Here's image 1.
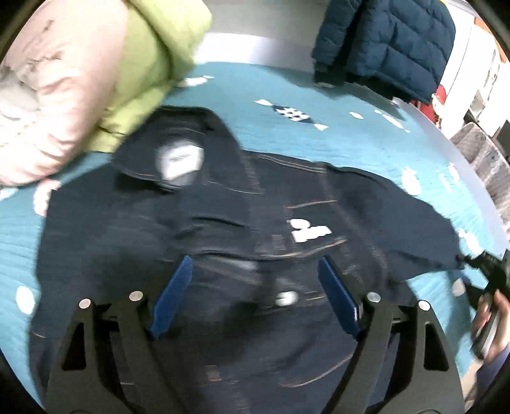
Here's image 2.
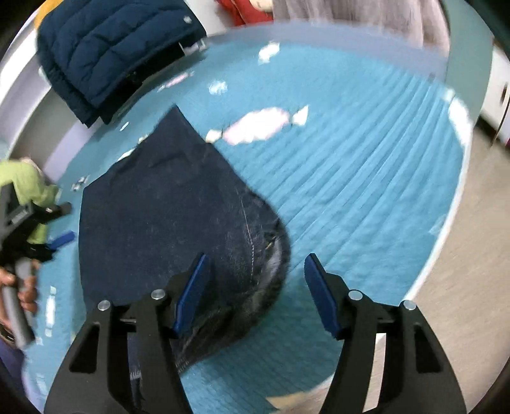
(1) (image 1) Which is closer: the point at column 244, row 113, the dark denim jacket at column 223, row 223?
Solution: The dark denim jacket at column 223, row 223.
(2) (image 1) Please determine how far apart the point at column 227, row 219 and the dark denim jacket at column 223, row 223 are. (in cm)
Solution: 0.6 centimetres.
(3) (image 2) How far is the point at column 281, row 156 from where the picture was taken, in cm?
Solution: 21.9 centimetres.
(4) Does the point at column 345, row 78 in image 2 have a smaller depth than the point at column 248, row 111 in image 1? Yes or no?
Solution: Yes.
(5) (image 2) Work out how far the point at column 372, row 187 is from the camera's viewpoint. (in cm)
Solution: 16.4 centimetres.
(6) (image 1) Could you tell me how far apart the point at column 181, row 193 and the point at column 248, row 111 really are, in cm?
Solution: 23.6 centimetres.
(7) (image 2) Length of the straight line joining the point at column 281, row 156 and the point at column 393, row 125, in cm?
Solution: 15.5 centimetres.
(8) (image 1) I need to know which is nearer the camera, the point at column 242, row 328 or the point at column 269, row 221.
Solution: The point at column 242, row 328.
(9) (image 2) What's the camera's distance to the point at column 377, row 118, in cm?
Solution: 20.0 centimetres.
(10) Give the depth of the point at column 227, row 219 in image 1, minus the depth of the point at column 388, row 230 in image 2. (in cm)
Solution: 4.8 centimetres.
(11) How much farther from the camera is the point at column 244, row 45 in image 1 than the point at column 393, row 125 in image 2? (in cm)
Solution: 38.7 centimetres.
